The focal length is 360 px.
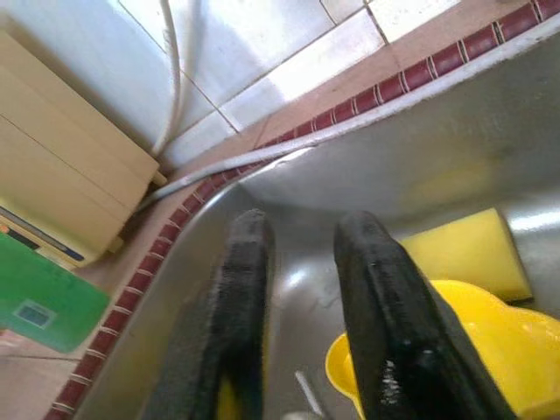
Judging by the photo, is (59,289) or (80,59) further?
(80,59)

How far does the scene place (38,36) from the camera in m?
0.376

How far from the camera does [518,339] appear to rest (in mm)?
205

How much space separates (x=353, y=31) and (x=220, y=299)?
0.282 metres

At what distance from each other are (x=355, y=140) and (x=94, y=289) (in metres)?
0.261

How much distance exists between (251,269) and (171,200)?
326 millimetres

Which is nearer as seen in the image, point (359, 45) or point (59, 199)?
point (359, 45)

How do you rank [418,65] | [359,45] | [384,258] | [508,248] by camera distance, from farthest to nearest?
[359,45] → [508,248] → [418,65] → [384,258]

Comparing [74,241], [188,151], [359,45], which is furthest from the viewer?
[188,151]

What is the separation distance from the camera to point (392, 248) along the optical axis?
0.075m

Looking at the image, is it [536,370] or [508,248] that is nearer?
[536,370]

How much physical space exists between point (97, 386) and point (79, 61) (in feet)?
1.072

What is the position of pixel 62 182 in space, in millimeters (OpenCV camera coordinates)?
(-217, -23, 353)

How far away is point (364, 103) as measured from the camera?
0.806 feet

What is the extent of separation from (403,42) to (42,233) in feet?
1.151

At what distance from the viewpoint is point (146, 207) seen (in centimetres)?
41.6

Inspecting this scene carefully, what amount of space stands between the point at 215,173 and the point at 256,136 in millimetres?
54

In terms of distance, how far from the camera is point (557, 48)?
0.173m

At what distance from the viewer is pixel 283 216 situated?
0.334 metres

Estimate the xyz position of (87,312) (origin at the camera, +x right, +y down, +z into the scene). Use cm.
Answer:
(-16.3, 9.1, 29.9)

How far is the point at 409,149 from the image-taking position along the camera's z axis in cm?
24.2

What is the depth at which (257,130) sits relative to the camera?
354mm

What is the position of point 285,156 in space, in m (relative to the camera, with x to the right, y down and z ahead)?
(0.005, -0.039, 0.282)
